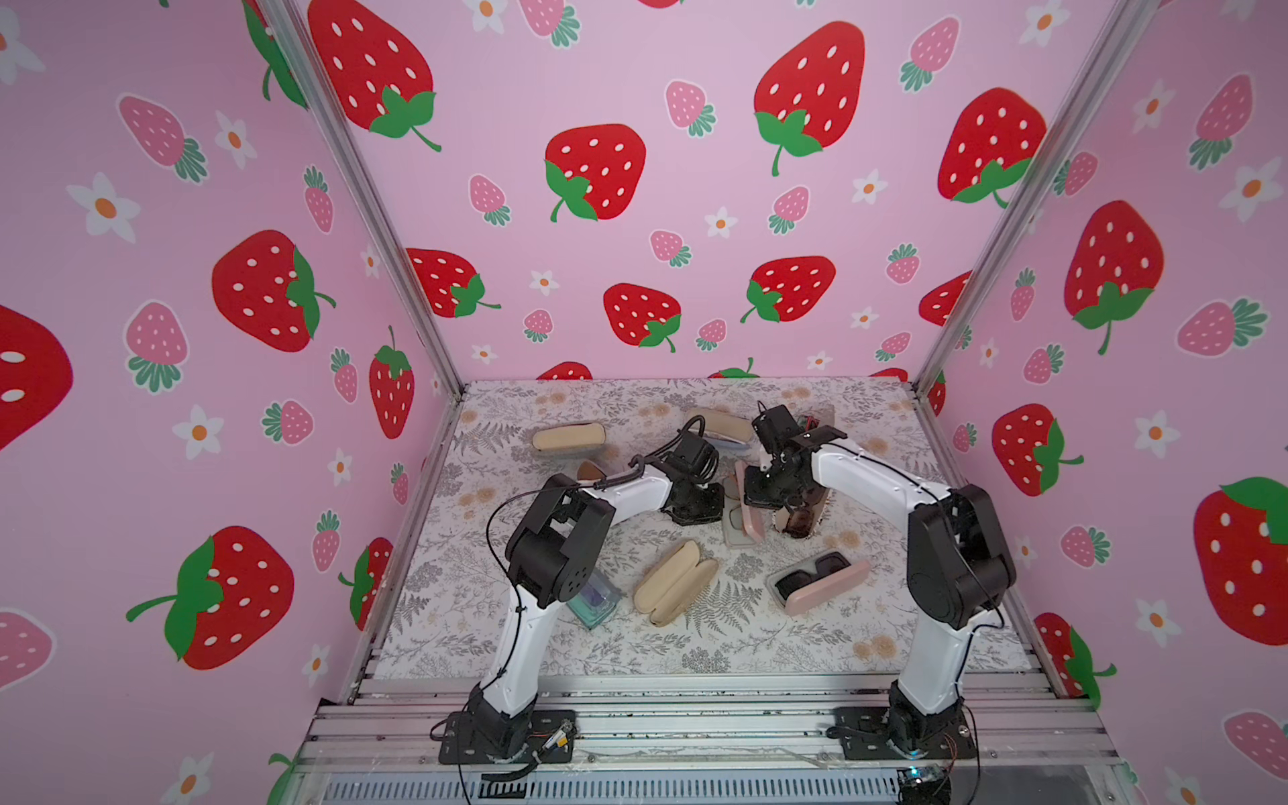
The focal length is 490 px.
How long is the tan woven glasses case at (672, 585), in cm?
14.4
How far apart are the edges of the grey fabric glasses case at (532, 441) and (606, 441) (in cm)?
16.6
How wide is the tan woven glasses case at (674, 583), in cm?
9.4
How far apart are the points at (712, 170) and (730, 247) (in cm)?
15.6
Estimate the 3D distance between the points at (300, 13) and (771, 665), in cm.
122.2
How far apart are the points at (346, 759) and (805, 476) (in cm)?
80.5
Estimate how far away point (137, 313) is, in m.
0.516
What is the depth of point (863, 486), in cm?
60.1
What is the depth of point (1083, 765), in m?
0.731
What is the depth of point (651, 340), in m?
1.178
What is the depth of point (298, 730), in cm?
76.0
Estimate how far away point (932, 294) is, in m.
1.084
